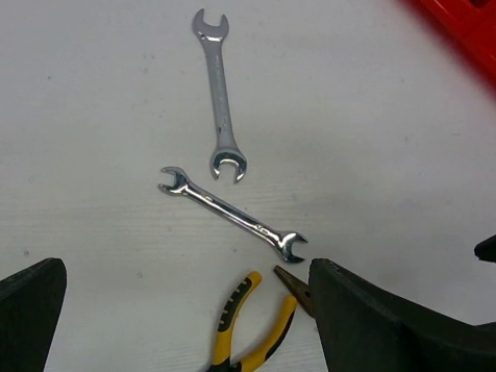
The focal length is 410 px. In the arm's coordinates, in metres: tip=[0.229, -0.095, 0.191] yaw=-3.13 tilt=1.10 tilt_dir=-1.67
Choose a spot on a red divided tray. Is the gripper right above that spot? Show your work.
Red divided tray: at (492, 26)
Spot straight below the gripper: (147, 289)
Error right in the picture: about 0.334 m
Error up in the picture: about 0.257 m
Picture right, in the arm's axes = (cos(yaw), sin(yaw)) = (cos(-3.13), sin(-3.13)) = (-1.000, -0.012)
Picture up, in the arm's axes = (-sin(yaw), cos(yaw)) = (0.012, -1.000)
Move = error right * picture right + error up * picture up = 0.334 * (-1.000, -0.012) + 0.257 * (0.012, -1.000) = (-0.331, -0.261) m
Target = tip + move = (0.229, -0.095) + (-0.331, -0.261) = (-0.102, -0.356) m
Length of the move = sqrt((-0.331)^2 + (-0.261)^2) = 0.422 m
Lined up (within 0.02 m)? 0.422 >= 0.02, so no
